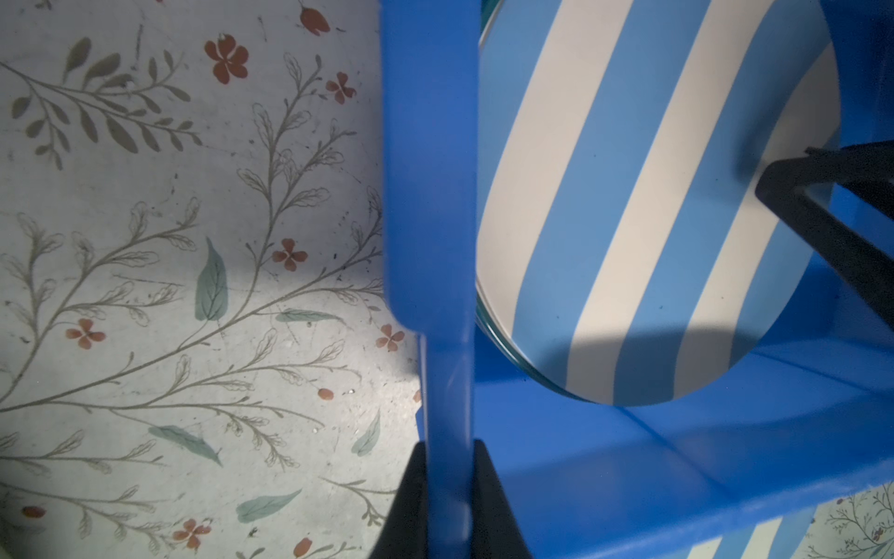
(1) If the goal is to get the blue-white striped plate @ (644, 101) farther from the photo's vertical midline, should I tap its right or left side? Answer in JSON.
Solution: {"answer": "left"}
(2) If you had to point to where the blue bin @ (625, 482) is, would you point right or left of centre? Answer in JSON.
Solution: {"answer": "right"}
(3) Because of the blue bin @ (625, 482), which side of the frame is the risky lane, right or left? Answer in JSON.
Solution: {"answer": "right"}
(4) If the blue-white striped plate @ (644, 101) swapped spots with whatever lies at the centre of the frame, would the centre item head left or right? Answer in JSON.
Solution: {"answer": "right"}
